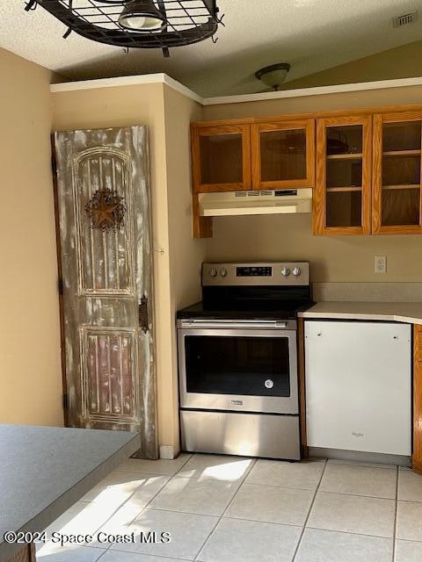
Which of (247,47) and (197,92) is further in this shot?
(197,92)

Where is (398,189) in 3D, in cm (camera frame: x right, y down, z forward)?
(113, -55, 357)

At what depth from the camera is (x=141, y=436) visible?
11.6 feet

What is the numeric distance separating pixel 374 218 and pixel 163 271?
4.32 ft

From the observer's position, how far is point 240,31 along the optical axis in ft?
11.0

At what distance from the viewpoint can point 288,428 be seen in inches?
136

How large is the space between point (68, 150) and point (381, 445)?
2493 millimetres

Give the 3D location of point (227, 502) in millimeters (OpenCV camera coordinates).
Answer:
(81, 1103, 2943)

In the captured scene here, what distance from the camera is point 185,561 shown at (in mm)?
2447

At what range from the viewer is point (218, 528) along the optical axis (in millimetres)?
2699

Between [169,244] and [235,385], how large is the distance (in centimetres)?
92

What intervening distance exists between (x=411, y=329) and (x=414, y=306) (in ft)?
1.23

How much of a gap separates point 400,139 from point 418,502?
80.4 inches

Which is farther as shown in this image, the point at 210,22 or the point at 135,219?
the point at 135,219

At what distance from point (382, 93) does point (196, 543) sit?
9.32ft

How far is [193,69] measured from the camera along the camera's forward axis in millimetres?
3947

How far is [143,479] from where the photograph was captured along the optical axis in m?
3.26

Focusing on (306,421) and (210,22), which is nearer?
(210,22)

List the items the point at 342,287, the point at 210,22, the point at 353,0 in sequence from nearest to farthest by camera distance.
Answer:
1. the point at 210,22
2. the point at 353,0
3. the point at 342,287

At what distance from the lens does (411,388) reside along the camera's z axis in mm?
3268

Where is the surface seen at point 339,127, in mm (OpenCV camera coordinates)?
(783, -933, 3602)

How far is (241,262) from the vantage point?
159 inches

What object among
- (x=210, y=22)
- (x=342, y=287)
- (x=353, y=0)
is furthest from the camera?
(x=342, y=287)
